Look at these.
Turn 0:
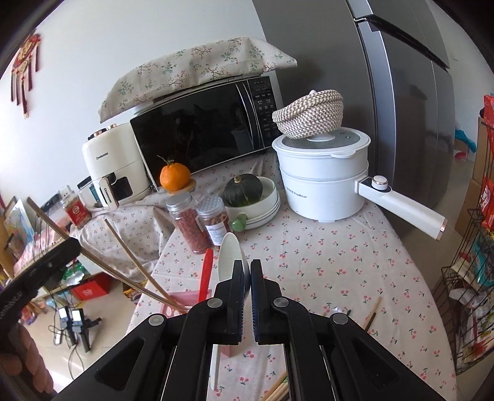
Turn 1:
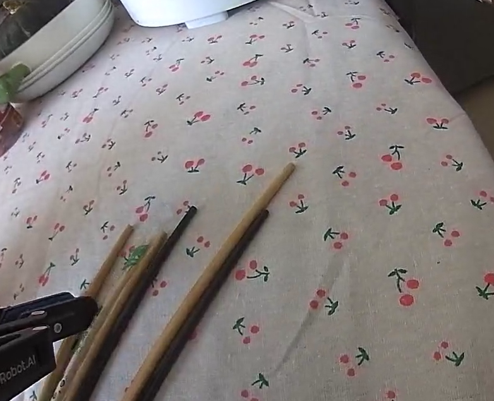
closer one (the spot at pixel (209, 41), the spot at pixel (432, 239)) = spot at pixel (432, 239)
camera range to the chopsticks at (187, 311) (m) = 0.184
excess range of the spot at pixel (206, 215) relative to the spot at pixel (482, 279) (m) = 0.074
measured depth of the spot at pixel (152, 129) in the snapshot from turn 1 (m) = 0.286
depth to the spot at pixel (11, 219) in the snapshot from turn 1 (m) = 0.298
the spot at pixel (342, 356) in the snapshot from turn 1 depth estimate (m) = 0.150
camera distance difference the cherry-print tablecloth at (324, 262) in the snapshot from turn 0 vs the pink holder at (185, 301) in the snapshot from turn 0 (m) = 0.095
